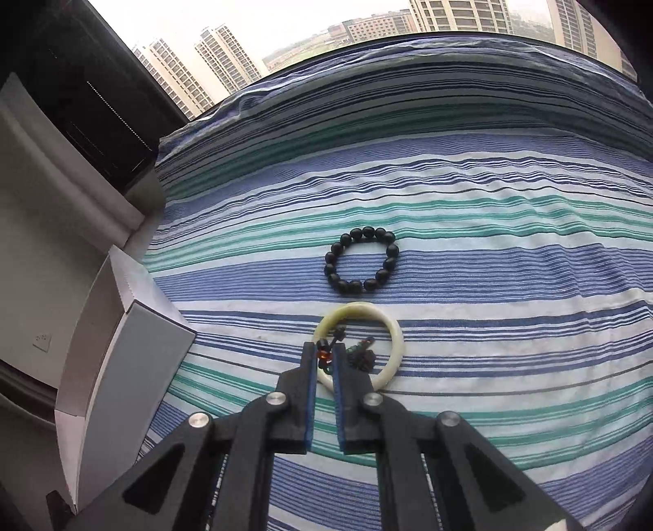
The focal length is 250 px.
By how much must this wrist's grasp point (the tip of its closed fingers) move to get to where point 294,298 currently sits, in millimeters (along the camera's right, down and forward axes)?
(-33, -16, 123)

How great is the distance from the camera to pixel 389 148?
309mm

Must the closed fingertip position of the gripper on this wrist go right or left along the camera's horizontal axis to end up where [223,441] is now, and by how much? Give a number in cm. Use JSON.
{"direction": "left", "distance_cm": 3.3}

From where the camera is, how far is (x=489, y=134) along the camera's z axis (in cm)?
25.0

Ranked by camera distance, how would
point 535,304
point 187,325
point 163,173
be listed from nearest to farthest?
point 535,304 < point 187,325 < point 163,173

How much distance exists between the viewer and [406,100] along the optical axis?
27.7cm

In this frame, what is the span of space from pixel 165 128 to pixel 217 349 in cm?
66.3

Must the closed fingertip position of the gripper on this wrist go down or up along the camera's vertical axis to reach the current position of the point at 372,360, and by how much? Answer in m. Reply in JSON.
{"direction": "down", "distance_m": 0.028}

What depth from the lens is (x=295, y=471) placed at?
164 millimetres

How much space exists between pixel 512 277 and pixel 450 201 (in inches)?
4.06

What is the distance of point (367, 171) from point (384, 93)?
5.15 inches

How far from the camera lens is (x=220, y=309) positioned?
0.290 m

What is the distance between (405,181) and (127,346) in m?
0.364

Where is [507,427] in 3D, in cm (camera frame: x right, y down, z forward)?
(13.2, 10.8, 11.9)

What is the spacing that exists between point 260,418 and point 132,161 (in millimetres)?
977

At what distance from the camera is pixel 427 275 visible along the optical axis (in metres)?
0.206

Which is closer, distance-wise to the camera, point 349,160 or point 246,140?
point 349,160

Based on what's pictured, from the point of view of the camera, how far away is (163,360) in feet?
0.769

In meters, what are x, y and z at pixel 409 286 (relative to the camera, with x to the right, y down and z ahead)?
(0.074, 0.007, 0.209)

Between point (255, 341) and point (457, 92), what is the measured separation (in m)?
0.415

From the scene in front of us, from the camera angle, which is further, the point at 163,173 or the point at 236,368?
the point at 163,173

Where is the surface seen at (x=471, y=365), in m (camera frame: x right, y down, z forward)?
(0.109, 0.065, 0.156)

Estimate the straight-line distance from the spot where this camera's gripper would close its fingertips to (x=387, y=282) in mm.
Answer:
110

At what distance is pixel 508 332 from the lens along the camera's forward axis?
0.153 metres

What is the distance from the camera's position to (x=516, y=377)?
0.442ft

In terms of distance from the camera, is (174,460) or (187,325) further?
(187,325)

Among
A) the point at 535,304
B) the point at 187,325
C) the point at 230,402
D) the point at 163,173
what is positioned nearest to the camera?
the point at 535,304
